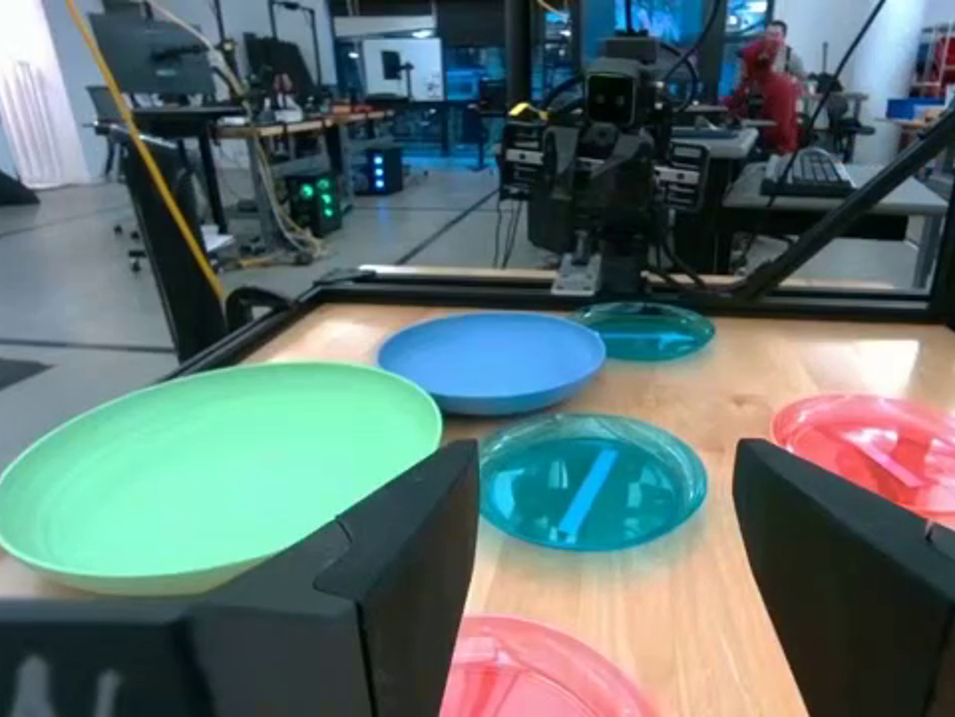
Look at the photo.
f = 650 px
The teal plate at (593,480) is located thirty-two centimetres from the end effector's fingertips.
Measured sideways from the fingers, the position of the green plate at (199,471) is twenty-five centimetres to the left.
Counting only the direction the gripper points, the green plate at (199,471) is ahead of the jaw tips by twenty-nine centimetres.
